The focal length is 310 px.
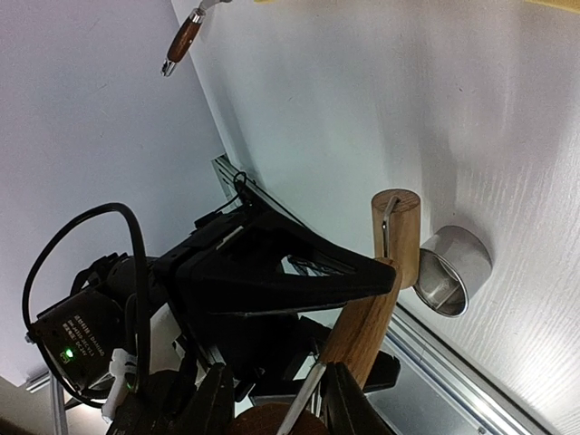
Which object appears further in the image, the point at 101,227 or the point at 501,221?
the point at 101,227

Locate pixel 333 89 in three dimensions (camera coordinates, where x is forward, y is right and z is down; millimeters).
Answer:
(242, 41, -107)

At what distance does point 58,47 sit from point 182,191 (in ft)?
1.402

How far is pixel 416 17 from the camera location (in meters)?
0.136

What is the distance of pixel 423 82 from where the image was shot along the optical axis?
160mm

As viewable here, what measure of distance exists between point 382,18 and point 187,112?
1.785 feet

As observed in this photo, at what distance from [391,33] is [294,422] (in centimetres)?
19.8

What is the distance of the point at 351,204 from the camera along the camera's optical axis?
0.323 metres

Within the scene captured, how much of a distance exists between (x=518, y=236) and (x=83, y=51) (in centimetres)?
68.2

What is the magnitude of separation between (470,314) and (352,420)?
22.0 cm

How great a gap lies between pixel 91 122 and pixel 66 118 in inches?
2.19

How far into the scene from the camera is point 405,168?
0.718ft

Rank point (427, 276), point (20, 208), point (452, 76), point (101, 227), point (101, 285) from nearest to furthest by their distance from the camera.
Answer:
1. point (452, 76)
2. point (101, 285)
3. point (427, 276)
4. point (20, 208)
5. point (101, 227)

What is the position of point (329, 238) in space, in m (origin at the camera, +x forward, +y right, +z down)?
(0.428, 0.064, 0.029)

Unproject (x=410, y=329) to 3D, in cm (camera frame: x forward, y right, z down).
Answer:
(31.8, 14.3, 12.5)

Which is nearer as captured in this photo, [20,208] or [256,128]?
[256,128]

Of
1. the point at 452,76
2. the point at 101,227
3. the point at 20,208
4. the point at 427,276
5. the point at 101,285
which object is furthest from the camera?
the point at 101,227

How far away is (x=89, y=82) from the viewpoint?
48.5 centimetres

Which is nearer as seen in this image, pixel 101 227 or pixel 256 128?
pixel 256 128

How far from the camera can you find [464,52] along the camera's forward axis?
0.410ft

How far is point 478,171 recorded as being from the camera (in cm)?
15.9

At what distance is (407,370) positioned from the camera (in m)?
0.369

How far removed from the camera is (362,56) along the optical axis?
191 mm
